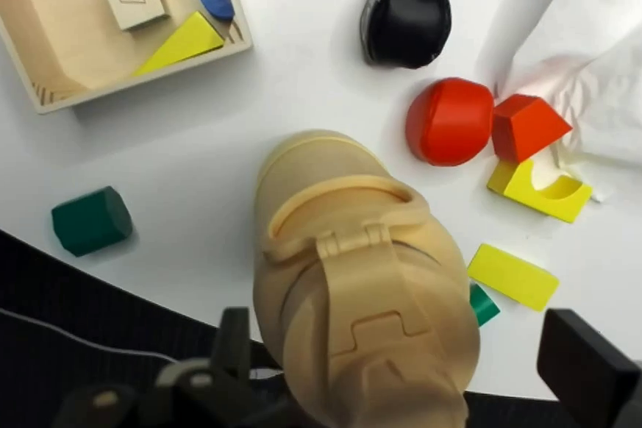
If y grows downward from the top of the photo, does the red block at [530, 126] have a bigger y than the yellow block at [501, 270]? no
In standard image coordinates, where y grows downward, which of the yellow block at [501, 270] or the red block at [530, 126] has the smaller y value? the red block
